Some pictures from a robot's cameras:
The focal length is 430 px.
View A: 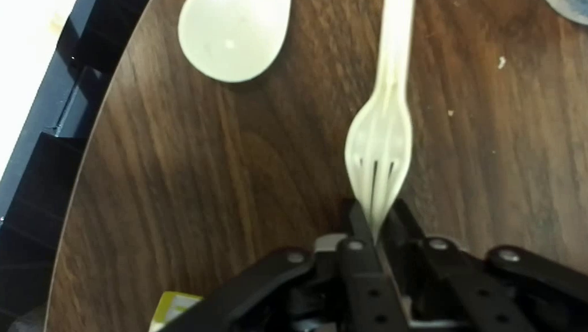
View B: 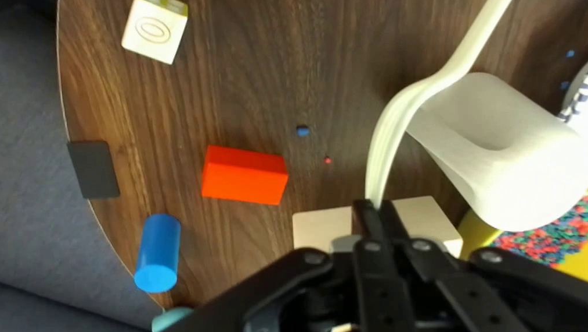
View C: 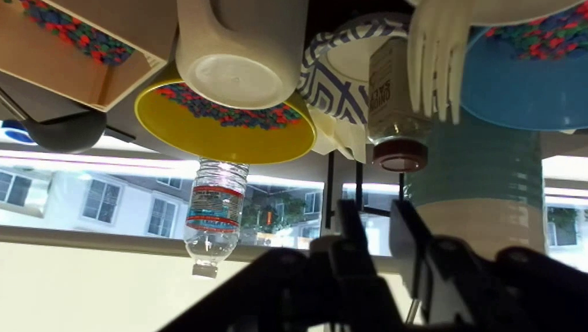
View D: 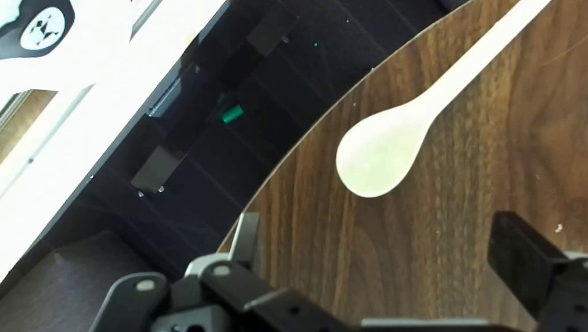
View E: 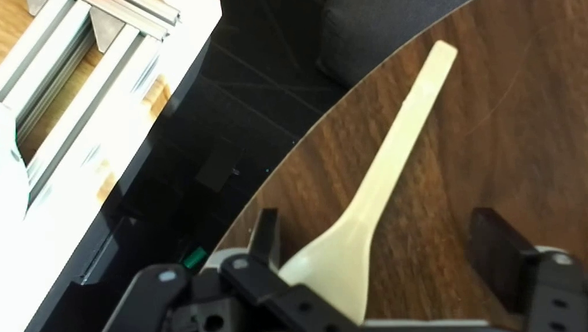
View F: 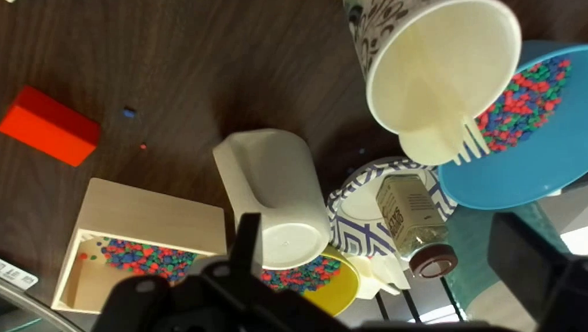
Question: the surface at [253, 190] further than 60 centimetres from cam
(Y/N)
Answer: N.

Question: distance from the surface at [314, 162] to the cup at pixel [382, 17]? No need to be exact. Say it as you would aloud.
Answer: Twenty-two centimetres.

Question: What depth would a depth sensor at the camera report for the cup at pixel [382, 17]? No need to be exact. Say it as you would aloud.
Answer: Twenty-four centimetres.

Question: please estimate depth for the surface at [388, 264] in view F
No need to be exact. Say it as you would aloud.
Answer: Fifty-seven centimetres.

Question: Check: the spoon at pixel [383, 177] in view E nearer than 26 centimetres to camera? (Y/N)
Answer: Y.

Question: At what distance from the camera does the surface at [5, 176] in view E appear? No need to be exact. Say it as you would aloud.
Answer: Thirty-five centimetres.

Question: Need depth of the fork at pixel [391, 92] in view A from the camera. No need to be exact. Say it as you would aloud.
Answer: Seventeen centimetres.

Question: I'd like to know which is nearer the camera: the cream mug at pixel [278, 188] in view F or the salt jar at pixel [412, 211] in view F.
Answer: The cream mug.

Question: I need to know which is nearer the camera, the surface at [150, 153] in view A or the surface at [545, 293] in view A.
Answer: The surface at [545, 293] in view A.

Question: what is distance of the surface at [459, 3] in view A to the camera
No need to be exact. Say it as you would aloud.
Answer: Eighteen centimetres.

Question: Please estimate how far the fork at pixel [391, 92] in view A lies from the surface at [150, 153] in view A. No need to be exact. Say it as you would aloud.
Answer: Ten centimetres.

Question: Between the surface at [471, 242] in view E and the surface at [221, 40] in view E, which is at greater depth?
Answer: The surface at [221, 40] in view E.

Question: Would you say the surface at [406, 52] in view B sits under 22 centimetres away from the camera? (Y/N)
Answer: N.

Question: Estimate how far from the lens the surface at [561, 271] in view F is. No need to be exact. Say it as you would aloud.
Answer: Twelve centimetres.

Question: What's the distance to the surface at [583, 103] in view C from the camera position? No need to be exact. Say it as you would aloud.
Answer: Thirty-four centimetres.

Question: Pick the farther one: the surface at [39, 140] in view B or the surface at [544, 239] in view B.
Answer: The surface at [39, 140] in view B.

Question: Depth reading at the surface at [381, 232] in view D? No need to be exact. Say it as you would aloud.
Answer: Twenty-three centimetres.

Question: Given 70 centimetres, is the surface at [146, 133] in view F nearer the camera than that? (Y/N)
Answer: Y.

